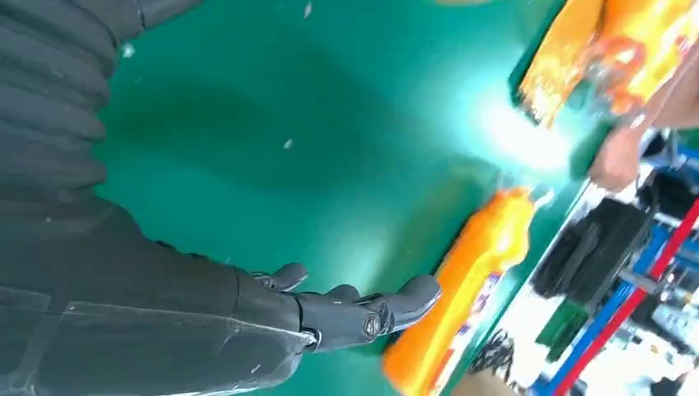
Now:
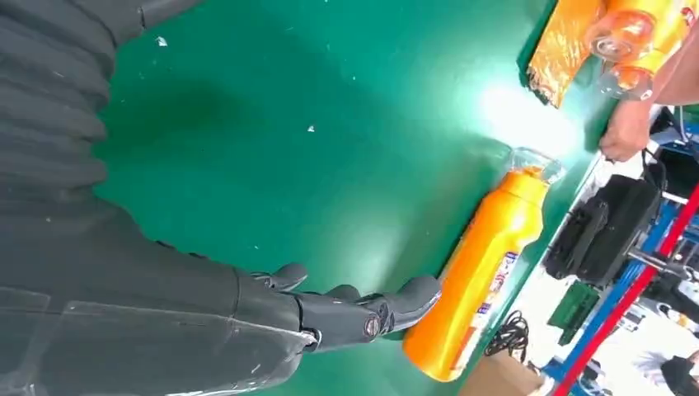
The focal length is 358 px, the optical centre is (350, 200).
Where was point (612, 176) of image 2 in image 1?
[604, 199]
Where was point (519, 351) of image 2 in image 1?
[503, 370]
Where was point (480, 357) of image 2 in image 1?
[464, 375]
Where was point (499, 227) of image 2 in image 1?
[483, 247]
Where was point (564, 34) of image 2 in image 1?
[556, 57]
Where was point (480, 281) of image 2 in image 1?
[462, 302]
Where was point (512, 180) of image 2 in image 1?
[499, 201]
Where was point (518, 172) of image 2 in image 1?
[506, 193]
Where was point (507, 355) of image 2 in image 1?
[490, 374]
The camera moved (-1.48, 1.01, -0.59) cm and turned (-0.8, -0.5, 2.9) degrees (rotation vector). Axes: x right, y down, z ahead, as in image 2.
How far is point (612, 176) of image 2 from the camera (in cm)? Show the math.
Same point in image 1: (604, 199)
Lens distortion: small
With the camera's turn undone = (604, 199) rotated by (0.8, 0.5, -2.9) degrees = (608, 181)
Disparity in y = 181 − 176 = 5 px, too small to triangulate
Depth ≈ 86.2 cm
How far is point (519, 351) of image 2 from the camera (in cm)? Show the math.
Same point in image 1: (503, 370)
Lens distortion: small
With the camera's turn undone = (503, 370) rotated by (0.8, 0.5, -2.9) degrees = (514, 357)
Disparity in y = 357 − 351 = 6 px, too small to triangulate
Depth ≈ 84.1 cm
